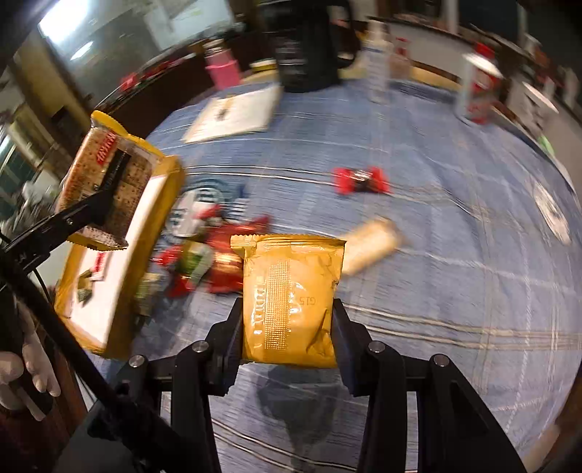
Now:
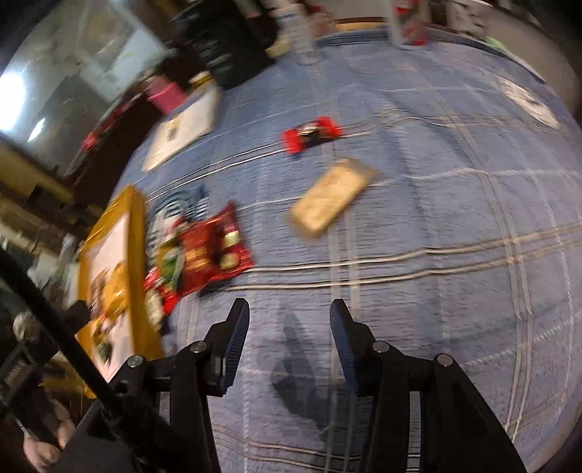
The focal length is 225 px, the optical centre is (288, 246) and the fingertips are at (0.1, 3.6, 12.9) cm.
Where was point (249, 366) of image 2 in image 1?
[250, 367]
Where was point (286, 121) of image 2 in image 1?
[340, 155]
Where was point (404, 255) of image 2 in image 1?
[405, 317]
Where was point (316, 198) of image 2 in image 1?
[351, 245]
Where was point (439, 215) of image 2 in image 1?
[442, 294]
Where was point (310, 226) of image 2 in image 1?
[340, 267]
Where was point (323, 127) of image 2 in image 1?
[375, 180]
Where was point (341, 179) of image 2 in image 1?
[376, 235]
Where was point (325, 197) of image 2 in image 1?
[359, 246]
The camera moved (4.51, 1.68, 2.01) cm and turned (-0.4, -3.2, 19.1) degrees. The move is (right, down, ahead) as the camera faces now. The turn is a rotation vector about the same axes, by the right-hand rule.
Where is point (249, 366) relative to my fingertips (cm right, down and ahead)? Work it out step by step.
Same point in image 1: (250, 367)
Lens distortion: too large to triangulate
Depth by eye ~ 16.4 cm
Right of the camera ~ -3.2 cm
Down from the camera ~ 9.9 cm
Offset = (right, down, depth) - fingertips = (-3.2, 9.9, 16.4) - (0.1, 3.6, 12.9) = (-3.3, 6.3, 3.5) cm
Between the fingers? no
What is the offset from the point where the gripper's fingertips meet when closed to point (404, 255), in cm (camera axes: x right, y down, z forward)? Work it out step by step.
Same point in image 1: (405, 317)
Lens distortion: too large to triangulate
Depth by eye ~ 15.1 cm
Right of the camera ~ 8.6 cm
Down from the camera ~ 0.7 cm
Offset = (right, down, depth) - fingertips = (8.6, 0.7, 15.1) - (0.1, 3.6, 12.9) = (8.5, -2.9, 2.2) cm
Between the fingers? no
